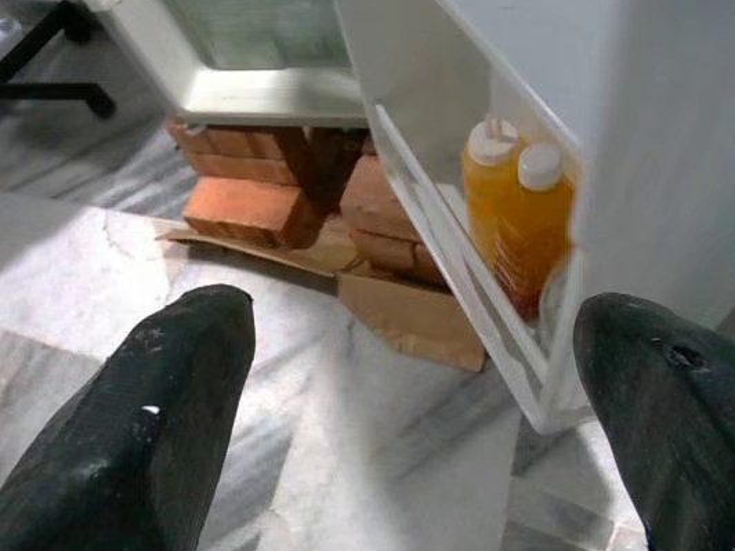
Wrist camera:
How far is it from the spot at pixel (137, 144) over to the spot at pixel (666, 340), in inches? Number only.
49.0

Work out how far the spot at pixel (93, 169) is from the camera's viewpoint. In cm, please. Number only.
117.2

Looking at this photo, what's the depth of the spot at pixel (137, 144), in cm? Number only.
117.5

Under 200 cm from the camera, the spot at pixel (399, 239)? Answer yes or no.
yes

